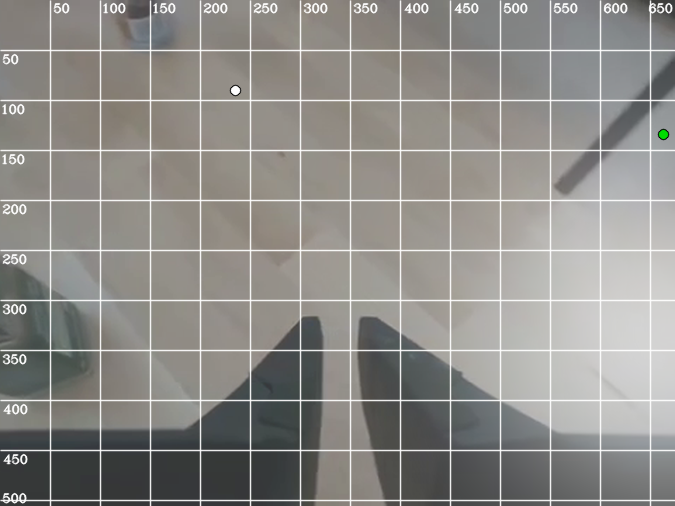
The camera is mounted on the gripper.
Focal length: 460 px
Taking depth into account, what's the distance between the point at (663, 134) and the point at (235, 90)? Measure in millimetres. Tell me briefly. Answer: Just about 310 millimetres.
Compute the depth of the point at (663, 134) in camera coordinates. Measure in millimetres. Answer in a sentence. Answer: The point at (663, 134) sits about 344 millimetres away.
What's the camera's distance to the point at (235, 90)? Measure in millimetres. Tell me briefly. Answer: Estimated at 332 millimetres.
